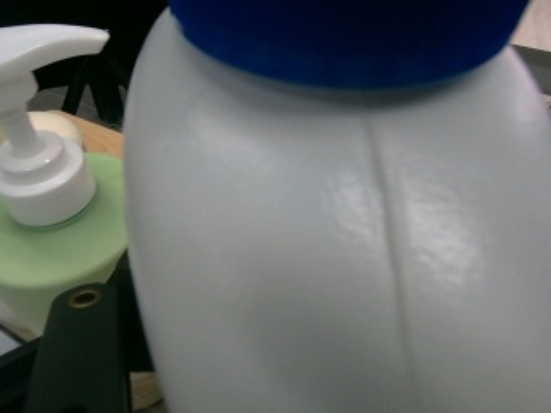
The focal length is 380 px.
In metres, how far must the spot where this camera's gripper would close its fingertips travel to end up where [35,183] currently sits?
0.093

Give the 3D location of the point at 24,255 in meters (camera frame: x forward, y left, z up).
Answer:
(0.139, 0.097, -0.019)

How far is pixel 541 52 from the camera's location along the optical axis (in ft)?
4.439

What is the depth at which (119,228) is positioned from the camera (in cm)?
15.3

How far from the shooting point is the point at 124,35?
1357mm

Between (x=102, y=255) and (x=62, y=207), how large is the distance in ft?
0.080

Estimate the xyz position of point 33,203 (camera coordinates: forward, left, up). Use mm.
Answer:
(134, 90, 1)

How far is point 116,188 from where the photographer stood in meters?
0.164

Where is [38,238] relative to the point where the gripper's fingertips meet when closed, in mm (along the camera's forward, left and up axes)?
(30, 95, -6)

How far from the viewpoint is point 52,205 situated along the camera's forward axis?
0.137 m

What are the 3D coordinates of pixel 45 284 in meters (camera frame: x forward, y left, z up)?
(0.135, 0.087, -0.030)

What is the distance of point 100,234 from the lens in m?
0.148

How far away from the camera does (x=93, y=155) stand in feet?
0.590

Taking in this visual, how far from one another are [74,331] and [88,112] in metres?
1.816

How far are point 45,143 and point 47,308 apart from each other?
0.215 ft

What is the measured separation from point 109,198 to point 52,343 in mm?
110

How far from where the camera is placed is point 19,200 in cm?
13.1

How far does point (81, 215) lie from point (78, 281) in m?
0.027

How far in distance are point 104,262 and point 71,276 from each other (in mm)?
13

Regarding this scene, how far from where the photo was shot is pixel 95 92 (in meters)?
1.459
